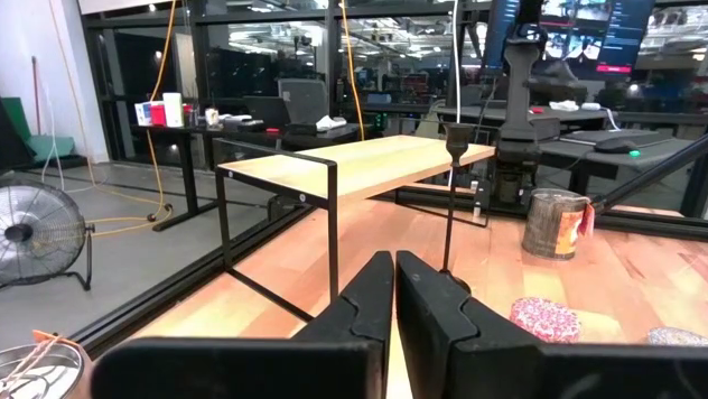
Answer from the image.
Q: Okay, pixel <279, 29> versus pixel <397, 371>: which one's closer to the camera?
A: pixel <397, 371>
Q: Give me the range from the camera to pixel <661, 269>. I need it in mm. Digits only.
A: 511
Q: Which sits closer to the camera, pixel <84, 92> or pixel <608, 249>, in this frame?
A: pixel <608, 249>
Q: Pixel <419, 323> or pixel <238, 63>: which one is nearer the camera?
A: pixel <419, 323>
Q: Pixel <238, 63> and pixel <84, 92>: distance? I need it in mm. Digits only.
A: 1576
